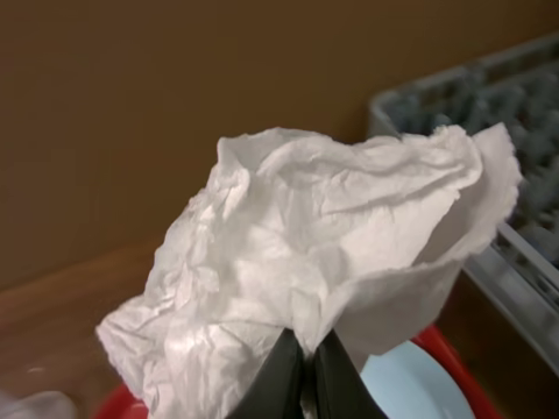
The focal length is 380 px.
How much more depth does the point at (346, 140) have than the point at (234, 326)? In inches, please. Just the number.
14.3
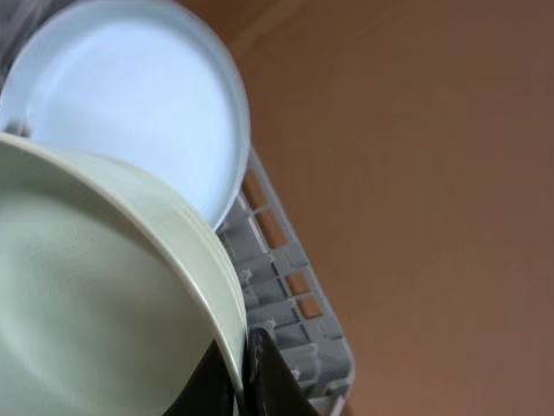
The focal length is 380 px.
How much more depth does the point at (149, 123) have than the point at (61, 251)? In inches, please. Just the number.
5.0
